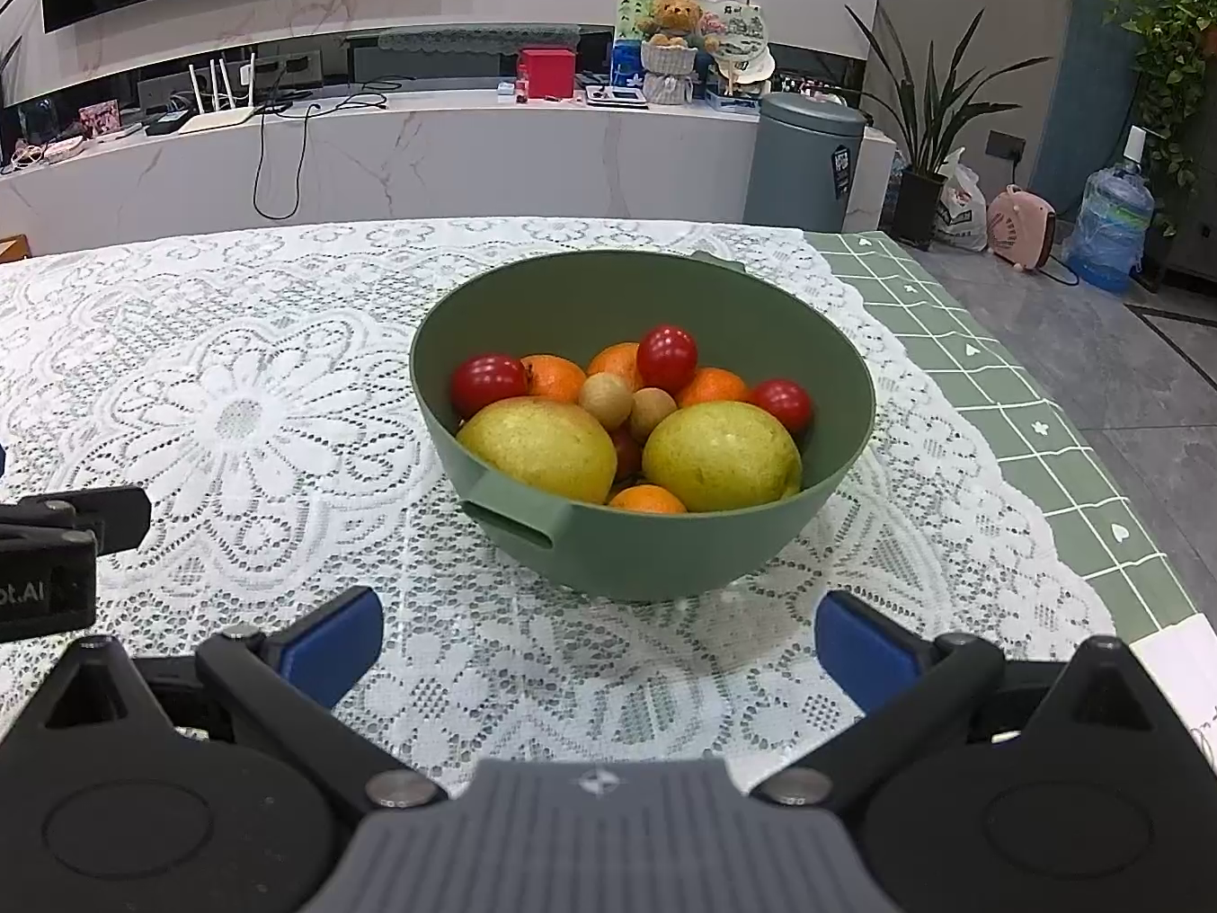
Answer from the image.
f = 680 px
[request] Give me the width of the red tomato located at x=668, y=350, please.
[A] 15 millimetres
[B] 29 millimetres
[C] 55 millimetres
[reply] B
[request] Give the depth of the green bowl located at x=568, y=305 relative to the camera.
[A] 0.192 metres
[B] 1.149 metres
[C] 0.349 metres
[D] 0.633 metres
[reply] C
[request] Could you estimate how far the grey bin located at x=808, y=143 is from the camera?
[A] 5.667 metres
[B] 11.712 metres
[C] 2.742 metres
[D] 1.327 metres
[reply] D
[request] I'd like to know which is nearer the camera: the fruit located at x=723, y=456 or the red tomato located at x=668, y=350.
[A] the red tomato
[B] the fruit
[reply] B
